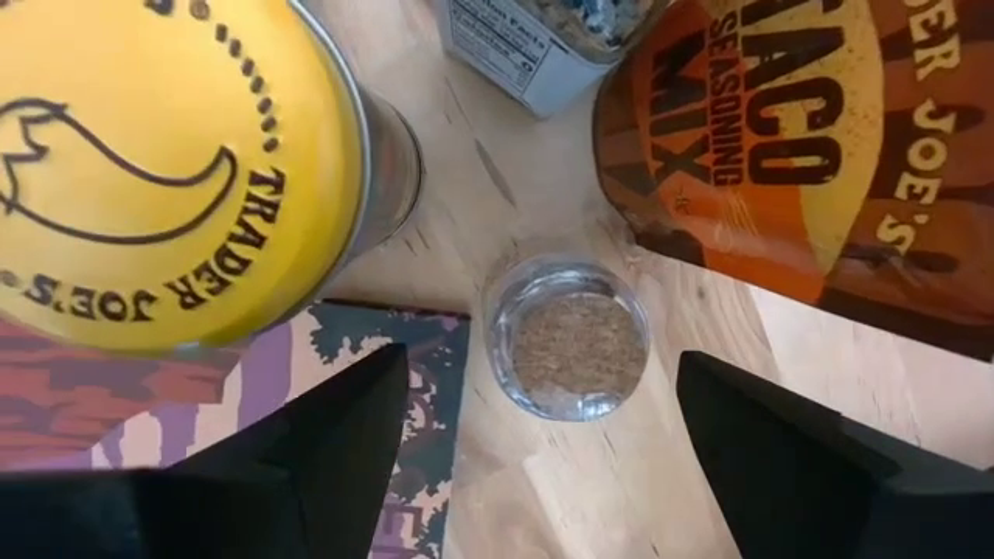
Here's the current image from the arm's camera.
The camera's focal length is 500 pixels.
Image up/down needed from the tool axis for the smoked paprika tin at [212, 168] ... Up.
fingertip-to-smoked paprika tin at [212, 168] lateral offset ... Left by 40 millimetres.
